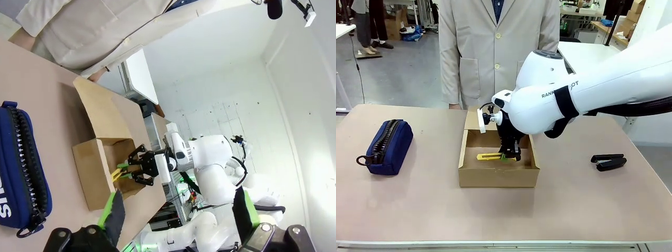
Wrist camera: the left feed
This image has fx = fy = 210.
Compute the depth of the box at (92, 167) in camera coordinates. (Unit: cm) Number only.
50.2
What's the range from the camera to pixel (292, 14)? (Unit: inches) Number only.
69.6
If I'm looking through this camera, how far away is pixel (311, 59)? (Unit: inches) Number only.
70.4
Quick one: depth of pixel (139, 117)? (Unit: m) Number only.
1.140
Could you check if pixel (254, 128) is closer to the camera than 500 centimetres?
Yes.
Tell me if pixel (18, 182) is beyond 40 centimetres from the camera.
No.
